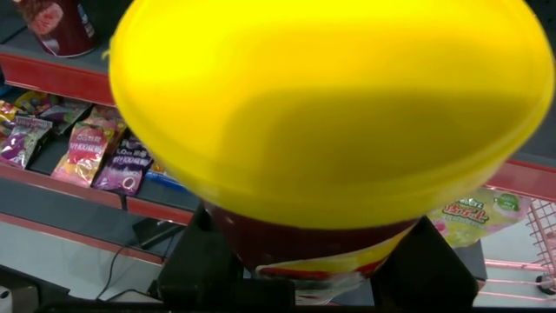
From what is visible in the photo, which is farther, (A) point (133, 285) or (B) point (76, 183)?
(A) point (133, 285)

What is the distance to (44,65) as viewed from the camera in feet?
1.188

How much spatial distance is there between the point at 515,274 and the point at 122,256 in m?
1.529

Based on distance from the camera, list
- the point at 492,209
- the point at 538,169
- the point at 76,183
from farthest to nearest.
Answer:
the point at 76,183
the point at 492,209
the point at 538,169

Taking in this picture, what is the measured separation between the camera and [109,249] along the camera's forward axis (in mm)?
1030

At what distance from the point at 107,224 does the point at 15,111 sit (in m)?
0.460

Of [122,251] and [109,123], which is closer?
[109,123]

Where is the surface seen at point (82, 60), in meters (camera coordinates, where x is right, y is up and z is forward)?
(-0.243, 0.124, 0.360)

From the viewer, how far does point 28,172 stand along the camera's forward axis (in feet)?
2.452

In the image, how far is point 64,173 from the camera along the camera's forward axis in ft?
2.420

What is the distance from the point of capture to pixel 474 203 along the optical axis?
56.6 cm

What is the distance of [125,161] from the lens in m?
0.747

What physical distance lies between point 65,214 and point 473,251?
1312 mm

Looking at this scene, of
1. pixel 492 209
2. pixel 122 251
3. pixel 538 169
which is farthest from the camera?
pixel 122 251

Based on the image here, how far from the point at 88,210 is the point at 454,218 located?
1.184m

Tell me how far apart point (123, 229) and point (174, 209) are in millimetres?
481

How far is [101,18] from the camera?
1.323 ft

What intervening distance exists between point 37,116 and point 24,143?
0.348 ft

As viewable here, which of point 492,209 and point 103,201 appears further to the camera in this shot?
point 103,201

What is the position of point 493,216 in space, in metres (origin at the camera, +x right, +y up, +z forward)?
(0.433, -0.115, 0.563)

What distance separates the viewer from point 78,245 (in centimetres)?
109.1

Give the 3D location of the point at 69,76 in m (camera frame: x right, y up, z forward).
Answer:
(-0.259, 0.103, 0.361)

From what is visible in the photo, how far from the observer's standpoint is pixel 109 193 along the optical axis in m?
0.712
